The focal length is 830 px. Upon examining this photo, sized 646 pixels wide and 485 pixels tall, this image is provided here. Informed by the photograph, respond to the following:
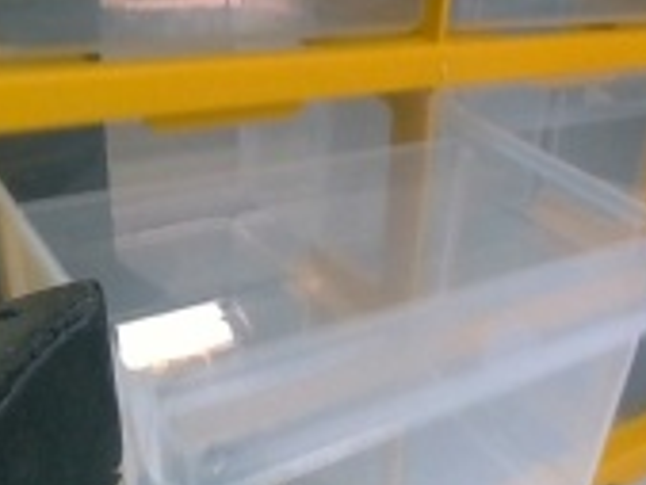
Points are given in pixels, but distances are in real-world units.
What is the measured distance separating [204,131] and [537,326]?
0.095 meters

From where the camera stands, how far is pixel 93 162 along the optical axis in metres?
0.192

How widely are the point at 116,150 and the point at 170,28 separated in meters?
0.030

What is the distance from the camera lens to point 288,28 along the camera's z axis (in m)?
0.206

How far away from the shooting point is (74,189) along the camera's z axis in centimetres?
19.2

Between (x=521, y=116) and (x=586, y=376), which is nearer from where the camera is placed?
(x=586, y=376)

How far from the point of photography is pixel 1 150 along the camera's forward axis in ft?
0.590

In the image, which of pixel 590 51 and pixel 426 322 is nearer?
pixel 426 322

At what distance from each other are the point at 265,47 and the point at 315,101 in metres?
0.017

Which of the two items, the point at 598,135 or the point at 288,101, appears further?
the point at 598,135

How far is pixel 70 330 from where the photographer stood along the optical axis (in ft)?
0.286

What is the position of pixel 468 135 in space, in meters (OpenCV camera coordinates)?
(0.040, -0.029, 0.223)

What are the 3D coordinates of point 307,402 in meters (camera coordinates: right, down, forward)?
(-0.002, 0.026, 0.132)

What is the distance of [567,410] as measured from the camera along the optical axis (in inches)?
7.33

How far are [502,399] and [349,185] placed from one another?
0.078 m

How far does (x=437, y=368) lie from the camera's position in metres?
0.145

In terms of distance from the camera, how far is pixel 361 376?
13.7 cm
